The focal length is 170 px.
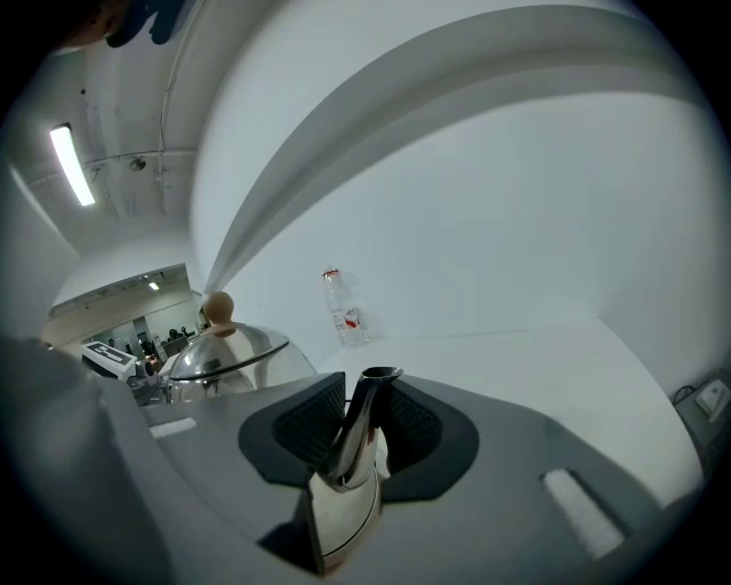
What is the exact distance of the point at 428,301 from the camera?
0.470 m

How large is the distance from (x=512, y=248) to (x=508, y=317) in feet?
0.553

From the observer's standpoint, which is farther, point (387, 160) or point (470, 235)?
point (387, 160)

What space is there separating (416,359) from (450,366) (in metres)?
0.095

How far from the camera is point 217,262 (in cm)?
119.7

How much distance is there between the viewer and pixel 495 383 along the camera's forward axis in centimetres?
25.1

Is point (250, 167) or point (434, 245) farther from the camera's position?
point (250, 167)

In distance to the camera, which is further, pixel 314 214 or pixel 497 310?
pixel 314 214

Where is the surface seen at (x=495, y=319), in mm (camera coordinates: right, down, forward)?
(330, 75, 378)

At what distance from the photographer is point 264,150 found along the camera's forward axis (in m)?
0.458

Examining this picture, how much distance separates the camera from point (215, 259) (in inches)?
44.30

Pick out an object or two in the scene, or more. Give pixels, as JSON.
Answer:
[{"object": "domed lid", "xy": [229, 349]}, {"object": "thin steel spout", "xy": [360, 417]}]

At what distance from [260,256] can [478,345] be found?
1141mm

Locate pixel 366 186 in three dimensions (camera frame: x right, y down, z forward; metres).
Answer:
(0.000, -0.312, 0.477)

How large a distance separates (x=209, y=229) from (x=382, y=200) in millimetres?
1480

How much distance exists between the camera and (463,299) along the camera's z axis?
0.415 m

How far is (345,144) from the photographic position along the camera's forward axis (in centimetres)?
46.8

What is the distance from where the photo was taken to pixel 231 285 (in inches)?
59.61
